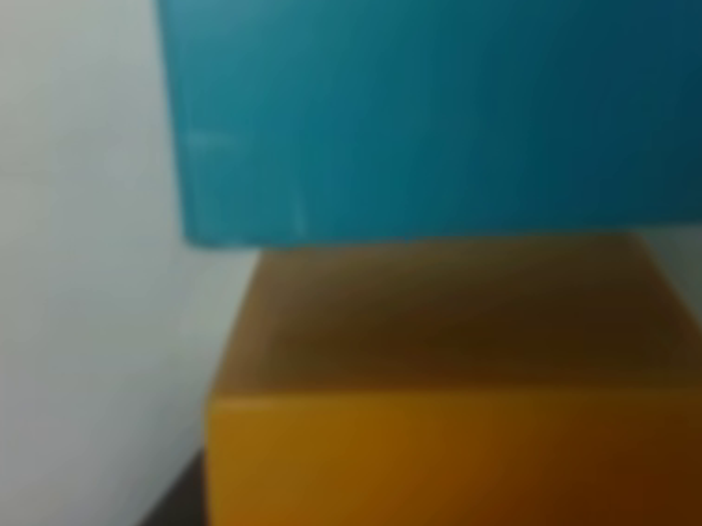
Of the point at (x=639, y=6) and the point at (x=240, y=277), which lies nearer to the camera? the point at (x=639, y=6)
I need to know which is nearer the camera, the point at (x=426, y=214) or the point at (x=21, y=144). the point at (x=426, y=214)
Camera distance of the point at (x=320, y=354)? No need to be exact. 0.09m
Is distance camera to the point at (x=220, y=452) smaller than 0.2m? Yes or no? yes
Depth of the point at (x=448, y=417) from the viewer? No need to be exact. 0.09m
